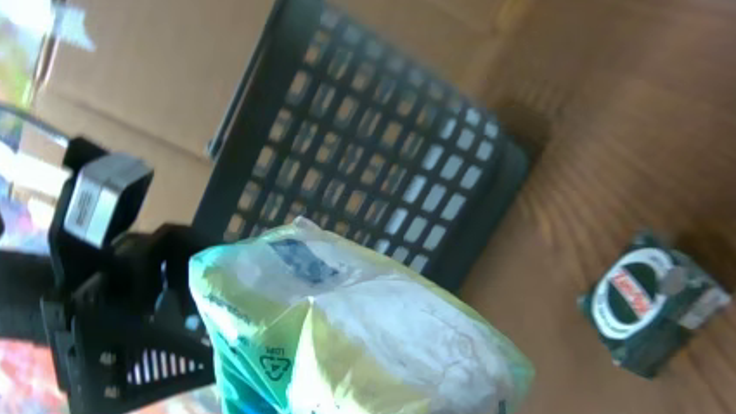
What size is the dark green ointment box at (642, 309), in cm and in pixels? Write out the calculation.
True size: about 6.3 cm
Edges: (606, 346), (692, 260)
Apparent size = sqrt((692 - 606)^2 + (346 - 260)^2) = 122 px
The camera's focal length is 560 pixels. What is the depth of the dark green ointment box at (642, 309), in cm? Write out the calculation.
Depth = focal length * true size / apparent size = 560 * 6.3 / 122 = 28.9 cm
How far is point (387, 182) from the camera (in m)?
0.53
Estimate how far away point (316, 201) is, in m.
0.53
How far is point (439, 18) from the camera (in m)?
0.87
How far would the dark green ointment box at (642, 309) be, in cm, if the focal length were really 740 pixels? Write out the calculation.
Depth = focal length * true size / apparent size = 740 * 6.3 / 122 = 38.2 cm
